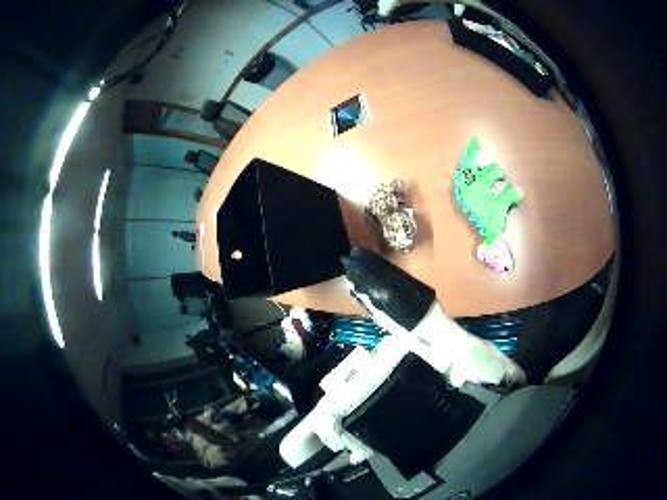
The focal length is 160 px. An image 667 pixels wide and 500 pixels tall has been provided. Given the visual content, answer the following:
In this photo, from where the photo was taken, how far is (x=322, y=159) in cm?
52.6

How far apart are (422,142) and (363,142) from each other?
0.582ft

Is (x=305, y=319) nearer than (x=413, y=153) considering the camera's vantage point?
No

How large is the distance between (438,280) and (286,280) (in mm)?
337

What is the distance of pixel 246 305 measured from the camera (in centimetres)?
266.0

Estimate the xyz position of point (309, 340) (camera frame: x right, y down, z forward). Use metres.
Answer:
(-0.180, 0.819, 1.218)

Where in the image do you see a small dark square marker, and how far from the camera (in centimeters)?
[349,113], 45.5 centimeters

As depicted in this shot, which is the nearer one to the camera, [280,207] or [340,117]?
[280,207]

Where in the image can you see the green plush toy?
[482, 192]

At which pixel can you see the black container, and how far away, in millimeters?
(276,230), 262 millimeters

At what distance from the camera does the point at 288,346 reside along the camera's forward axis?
1276 mm

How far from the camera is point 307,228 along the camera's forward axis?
333mm

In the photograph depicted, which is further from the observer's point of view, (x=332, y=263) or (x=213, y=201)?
(x=213, y=201)

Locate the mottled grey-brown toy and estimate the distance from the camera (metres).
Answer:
[394, 217], 0.315 metres

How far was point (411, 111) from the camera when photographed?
1.087ft

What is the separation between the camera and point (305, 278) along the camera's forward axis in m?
0.285

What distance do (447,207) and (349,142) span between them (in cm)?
36.0

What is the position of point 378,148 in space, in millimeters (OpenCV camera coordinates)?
(140, -283, 403)

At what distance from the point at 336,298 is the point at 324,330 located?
0.832 metres

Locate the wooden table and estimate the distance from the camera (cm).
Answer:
[417, 113], 32.2 cm

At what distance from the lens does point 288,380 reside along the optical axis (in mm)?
566

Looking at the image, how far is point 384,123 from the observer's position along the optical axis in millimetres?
385
